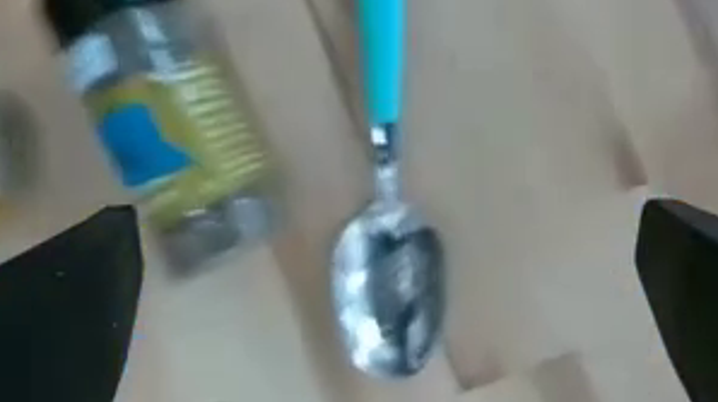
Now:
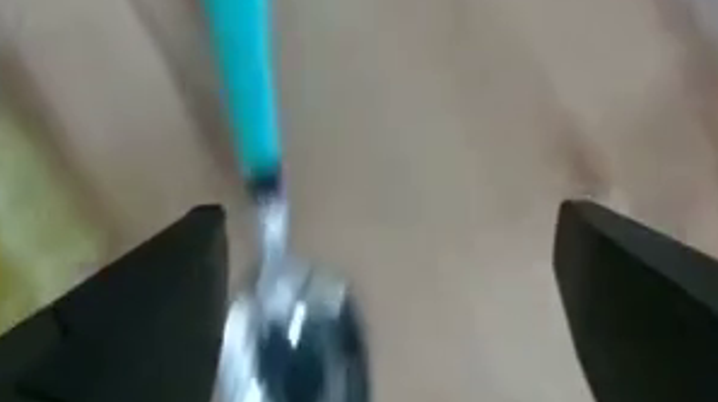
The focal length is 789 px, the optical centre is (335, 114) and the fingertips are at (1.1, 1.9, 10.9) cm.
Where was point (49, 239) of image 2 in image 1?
[232, 148]
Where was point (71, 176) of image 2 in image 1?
[246, 112]
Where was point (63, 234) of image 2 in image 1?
[241, 148]
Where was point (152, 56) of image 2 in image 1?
[314, 37]
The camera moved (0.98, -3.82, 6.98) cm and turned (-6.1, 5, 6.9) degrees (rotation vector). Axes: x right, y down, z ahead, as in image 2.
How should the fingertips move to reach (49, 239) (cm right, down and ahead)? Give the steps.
Match in image 1: (232, 148)
Lens distortion: small
Corrected for the turn = (232, 148) rotated by (6.1, -5, -6.9) degrees = (161, 80)
Shift in y = 80 − 239 = -159 px
Pixels from centre = 80 − 114 = -34 px
Depth = (focal length × move down − pixels from centre × move ahead) ÷ shift = (789 × (-3.82) − (-34) × 6.98) ÷ (-159) = (-3013.98 − (-237.32)) ÷ (-159) = -2776.66 ÷ (-159) = 17.5 cm
Right of the camera = (x − centre x) × depth ÷ focal length = (49 − 335) × 17.5 ÷ 789 = -6.3 cm
Down from the camera = (y − centre y) × depth ÷ focal length = (239 − 114) × 17.5 ÷ 789 = 2.8 cm
Offset = (right, down, depth) − fingertips = (-6.3, 2.8, 17.5) − (1.1, 1.9, 10.9) = (-7.4, 0.9, 6.6) cm
If I closed now, would that point be between the fingertips? no
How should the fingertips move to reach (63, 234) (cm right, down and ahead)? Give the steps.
Match in image 1: (241, 148)
Lens distortion: small
Corrected for the turn = (241, 148) rotated by (6.1, -5, -6.9) degrees = (170, 79)
Shift in y = 79 − 234 = -155 px
Pixels from centre = 79 − 114 = -35 px
Depth = (focal length × move down − pixels from centre × move ahead) ÷ shift = (789 × (-3.82) − (-35) × 6.98) ÷ (-155) = (-3013.98 − (-244.3)) ÷ (-155) = -2769.68 ÷ (-155) = 17.9 cm
Right of the camera = (x − centre x) × depth ÷ focal length = (63 − 335) × 17.9 ÷ 789 = -6.2 cm
Down from the camera = (y − centre y) × depth ÷ focal length = (234 − 114) × 17.9 ÷ 789 = 2.7 cm
Offset = (right, down, depth) − fingertips = (-6.2, 2.7, 17.9) − (1.1, 1.9, 10.9) = (-7.3, 0.8, 7.0) cm
If I closed now, would that point be between the fingertips? no
